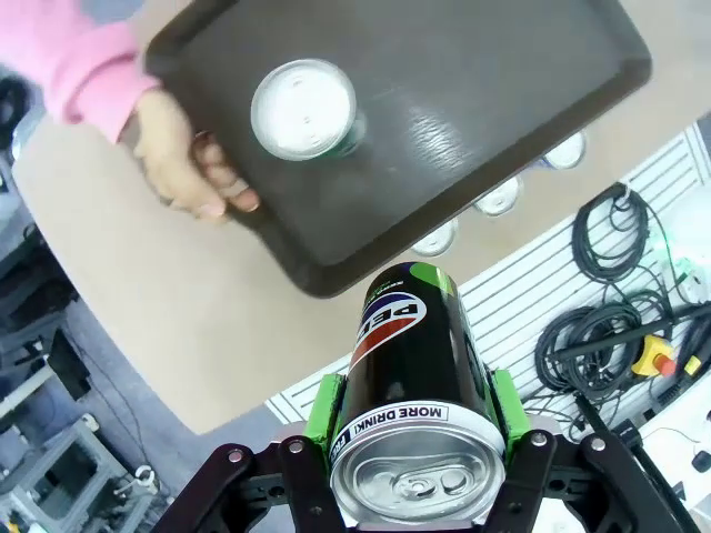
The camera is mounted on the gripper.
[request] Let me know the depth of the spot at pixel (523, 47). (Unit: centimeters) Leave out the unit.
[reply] 30.4
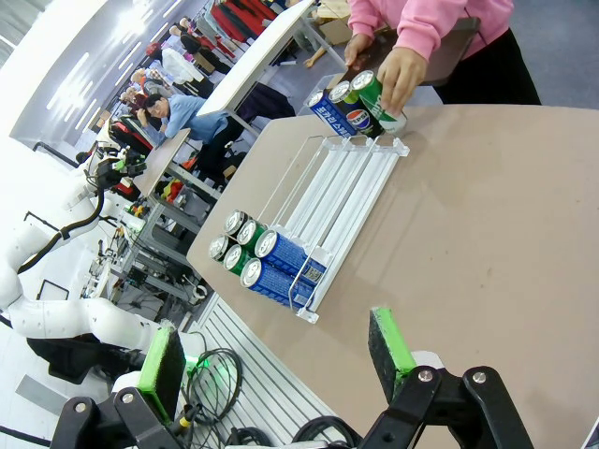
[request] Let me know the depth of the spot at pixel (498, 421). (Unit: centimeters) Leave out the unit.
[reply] 6.9
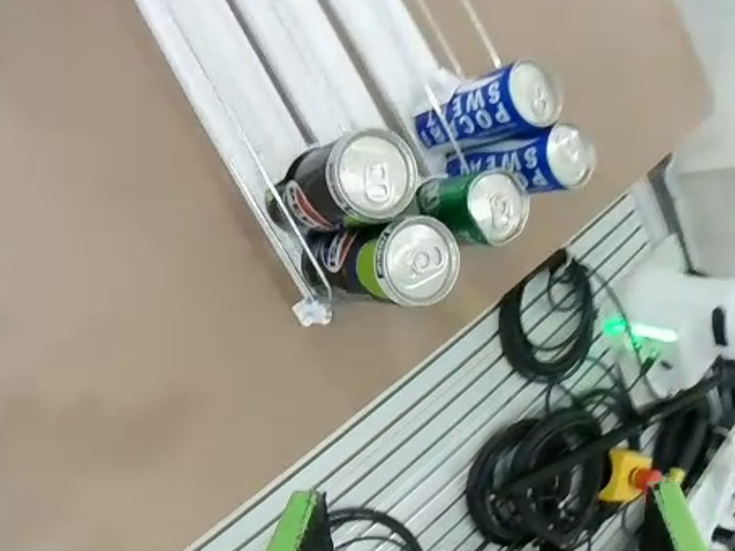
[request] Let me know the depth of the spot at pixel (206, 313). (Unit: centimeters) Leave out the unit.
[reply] 43.7
